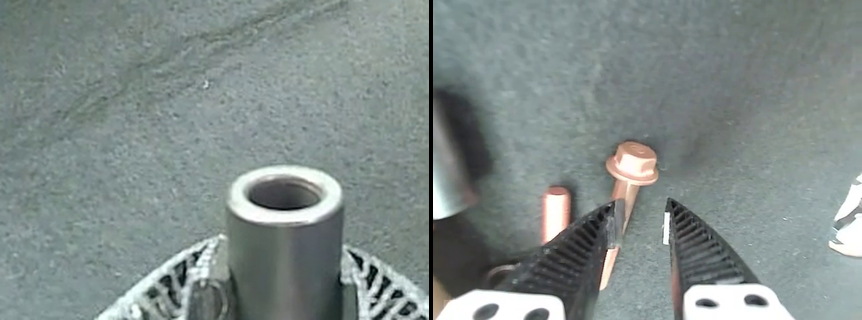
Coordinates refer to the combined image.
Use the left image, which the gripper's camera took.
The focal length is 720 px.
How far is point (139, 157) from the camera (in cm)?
22.7
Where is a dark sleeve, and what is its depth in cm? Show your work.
Location: (285, 303)
Endpoints: (232, 282), (341, 282)
Size in pixels = 341 − 232 = 109 px
True size ≈ 1.8 cm
Distance from the camera = focal length × true size / size in pixels = 720 × 1.8 / 109 = 11.9 cm
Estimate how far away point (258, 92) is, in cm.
24.7
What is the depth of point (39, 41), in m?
0.247
